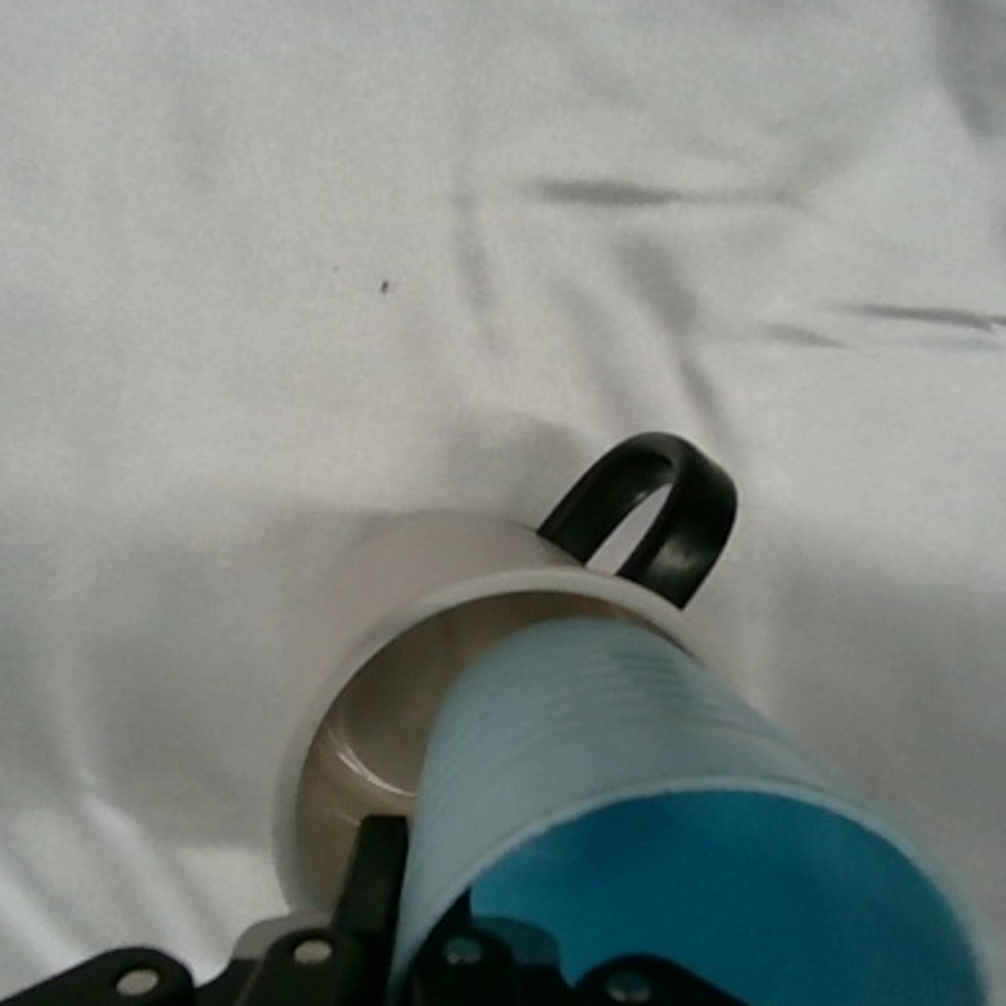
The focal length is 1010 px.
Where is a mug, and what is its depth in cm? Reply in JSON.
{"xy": [396, 671], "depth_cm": 26.1}
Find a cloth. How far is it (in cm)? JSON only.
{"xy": [115, 249], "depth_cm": 23.8}
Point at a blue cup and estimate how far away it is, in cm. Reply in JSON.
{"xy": [753, 865], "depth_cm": 17.6}
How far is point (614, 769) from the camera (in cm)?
11.8
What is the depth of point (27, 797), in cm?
25.8
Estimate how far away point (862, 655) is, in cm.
29.6
